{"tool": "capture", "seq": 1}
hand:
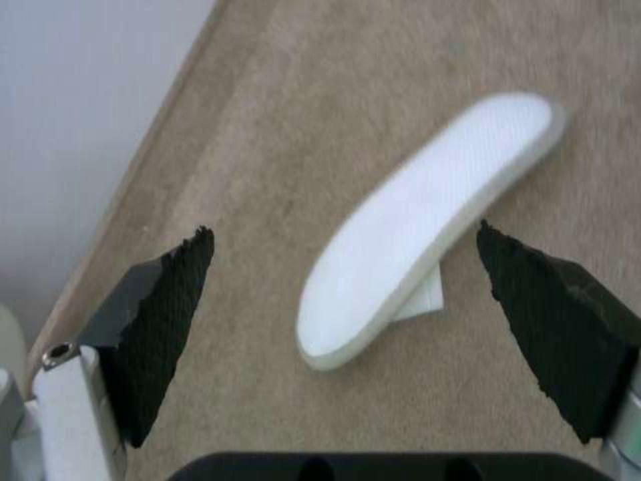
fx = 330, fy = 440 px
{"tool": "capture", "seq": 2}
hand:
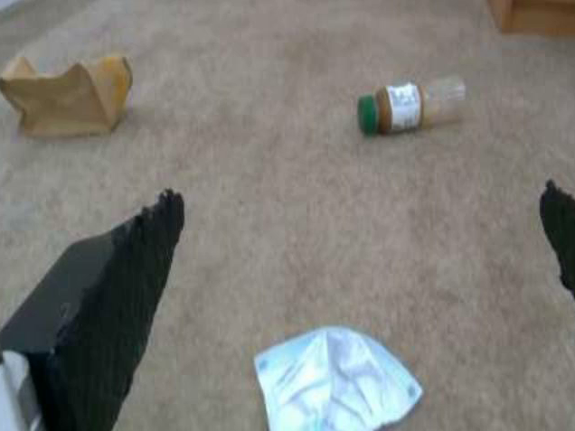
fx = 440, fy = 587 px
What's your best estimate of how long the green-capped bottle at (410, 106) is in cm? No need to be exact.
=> 17 cm
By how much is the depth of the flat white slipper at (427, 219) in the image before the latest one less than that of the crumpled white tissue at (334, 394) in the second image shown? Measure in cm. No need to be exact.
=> 11 cm
